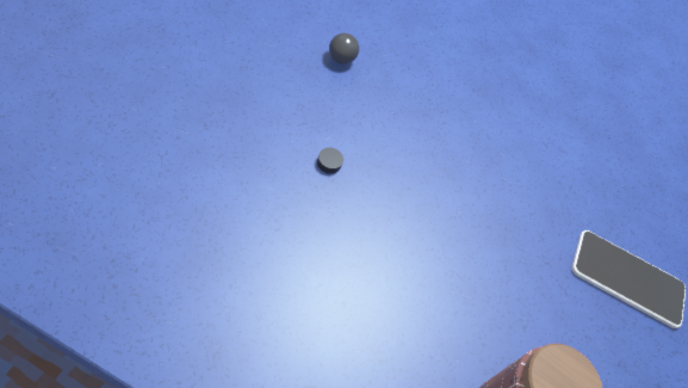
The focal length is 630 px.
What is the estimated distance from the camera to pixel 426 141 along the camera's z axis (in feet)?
2.746

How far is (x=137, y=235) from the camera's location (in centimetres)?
67.3

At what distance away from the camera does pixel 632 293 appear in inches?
30.52

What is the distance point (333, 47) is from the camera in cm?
84.8

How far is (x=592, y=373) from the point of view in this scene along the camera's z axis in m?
0.571

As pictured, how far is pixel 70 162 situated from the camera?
699mm

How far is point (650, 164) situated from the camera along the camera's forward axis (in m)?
0.916

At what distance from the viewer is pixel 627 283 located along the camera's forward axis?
2.563 ft

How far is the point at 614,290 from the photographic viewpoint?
77.1 centimetres
